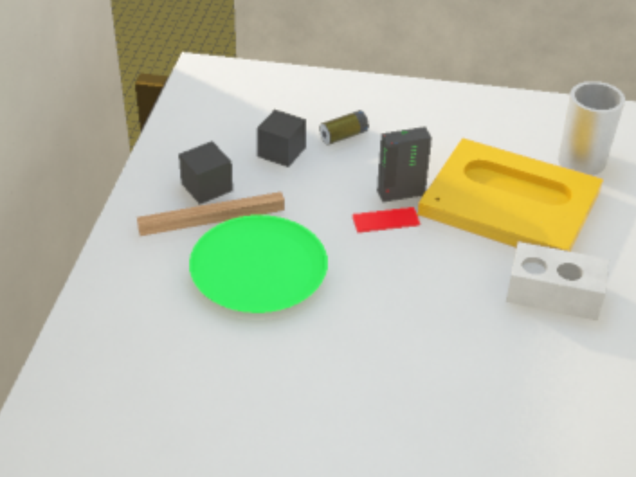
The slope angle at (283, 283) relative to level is 0 deg.
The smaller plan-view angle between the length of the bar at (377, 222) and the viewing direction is 78 deg.
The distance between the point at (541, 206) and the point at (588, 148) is 9.1 centimeters.
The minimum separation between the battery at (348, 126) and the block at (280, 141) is 2.1 centimeters.
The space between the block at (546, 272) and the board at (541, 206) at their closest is 2.1 centimeters.
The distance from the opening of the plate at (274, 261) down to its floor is 0.8 centimeters.
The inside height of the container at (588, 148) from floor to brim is 8.0 centimeters.
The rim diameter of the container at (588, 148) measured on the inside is 4.6 centimeters.
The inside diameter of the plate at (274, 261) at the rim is 13.0 centimeters.
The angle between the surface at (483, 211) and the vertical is 89 deg.
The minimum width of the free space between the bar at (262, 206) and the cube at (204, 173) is 1.8 centimeters.
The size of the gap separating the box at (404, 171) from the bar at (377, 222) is 1.5 centimeters.
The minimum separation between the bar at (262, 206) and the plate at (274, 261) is 1.0 centimeters.
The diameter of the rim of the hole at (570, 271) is 2.4 centimeters.
